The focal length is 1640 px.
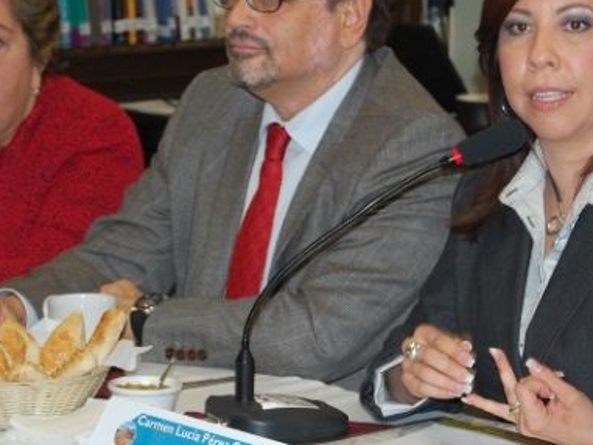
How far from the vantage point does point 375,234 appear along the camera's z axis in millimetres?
2501

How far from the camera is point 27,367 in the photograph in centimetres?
202

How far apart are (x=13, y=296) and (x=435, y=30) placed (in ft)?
9.52

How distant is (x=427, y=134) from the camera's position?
2609 mm

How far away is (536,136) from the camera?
228 centimetres

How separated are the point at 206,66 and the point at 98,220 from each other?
2.26 metres

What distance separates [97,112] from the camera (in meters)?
3.20

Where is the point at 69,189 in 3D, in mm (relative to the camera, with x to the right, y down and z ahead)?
(-431, -63, 3109)

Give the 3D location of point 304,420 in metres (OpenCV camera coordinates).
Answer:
(0.01, 0.24, 2.02)

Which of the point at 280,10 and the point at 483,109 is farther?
the point at 483,109

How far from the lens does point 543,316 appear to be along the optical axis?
2.18m

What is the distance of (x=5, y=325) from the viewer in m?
2.08

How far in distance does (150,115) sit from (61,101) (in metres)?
1.36

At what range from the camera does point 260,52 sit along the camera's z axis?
2726 millimetres

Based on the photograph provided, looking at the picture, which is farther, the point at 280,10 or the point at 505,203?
the point at 280,10

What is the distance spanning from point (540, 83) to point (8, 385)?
80 cm

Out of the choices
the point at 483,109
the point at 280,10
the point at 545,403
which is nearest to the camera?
the point at 545,403

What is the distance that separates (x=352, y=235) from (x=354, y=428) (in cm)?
48

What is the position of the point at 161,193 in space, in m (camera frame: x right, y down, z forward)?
(-0.24, -0.05, 2.92)

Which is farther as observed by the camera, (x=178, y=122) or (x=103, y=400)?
(x=178, y=122)

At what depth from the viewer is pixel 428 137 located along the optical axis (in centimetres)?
261

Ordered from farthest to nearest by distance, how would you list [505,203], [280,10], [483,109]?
[483,109], [280,10], [505,203]

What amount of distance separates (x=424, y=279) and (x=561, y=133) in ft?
1.36
